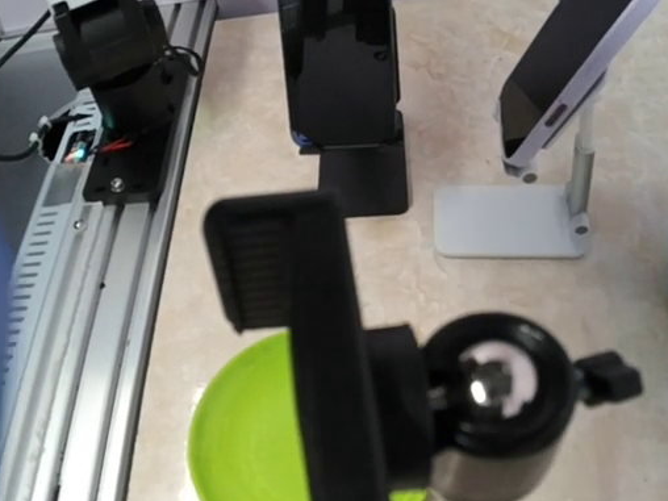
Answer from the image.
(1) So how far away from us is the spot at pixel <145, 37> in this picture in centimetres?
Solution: The spot at pixel <145, 37> is at a depth of 49.7cm.
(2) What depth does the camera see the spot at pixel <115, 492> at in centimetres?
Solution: In this image, the depth of the spot at pixel <115, 492> is roughly 39.2cm.
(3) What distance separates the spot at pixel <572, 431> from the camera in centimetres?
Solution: The range from the camera to the spot at pixel <572, 431> is 38.9cm.
